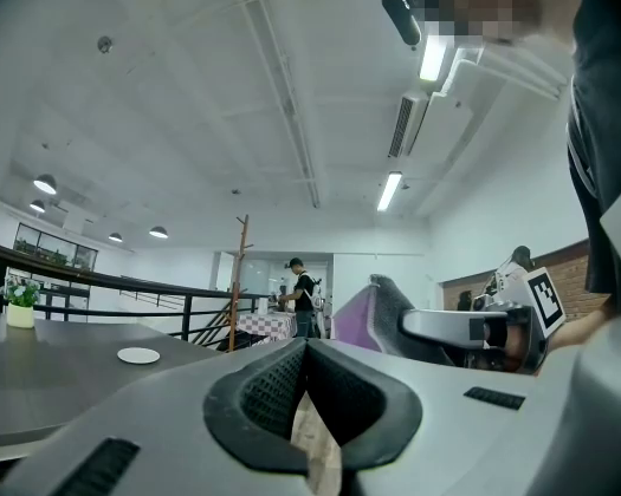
Operator: Is the spot at pixel 167,246 more distant from the camera than 2.2 m?
Robot: Yes.
Operator: In terms of distance from the camera, by what margin does the spot at pixel 150,222 exceed the spot at pixel 368,312 in m? Round it. Digits only.
Robot: 4.8
Operator: Estimate depth: the spot at pixel 267,183. Measure in m. Round it. Digits only.
Robot: 4.0
Operator: Find the depth of the spot at pixel 170,124. Measure in m. Round it. Digits only.
Robot: 2.3
Operator: When you look at this photo, can you tell me which of the two, the spot at pixel 358,196 or the spot at pixel 273,144, is positioned farther away from the camera that took it?
Robot: spot at pixel 358,196
Operator: Quick check: how far is the spot at pixel 358,196 from the spot at pixel 267,183 in m? Round it. Digits only.
Robot: 2.2
